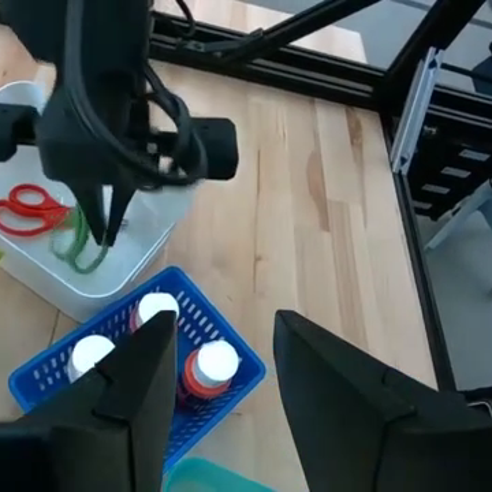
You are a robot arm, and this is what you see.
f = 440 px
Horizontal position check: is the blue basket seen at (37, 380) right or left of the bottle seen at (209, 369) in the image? left
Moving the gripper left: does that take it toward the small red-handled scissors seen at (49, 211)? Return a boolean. true
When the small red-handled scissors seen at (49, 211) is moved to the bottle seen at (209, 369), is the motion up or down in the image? down
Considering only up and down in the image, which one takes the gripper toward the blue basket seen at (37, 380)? down
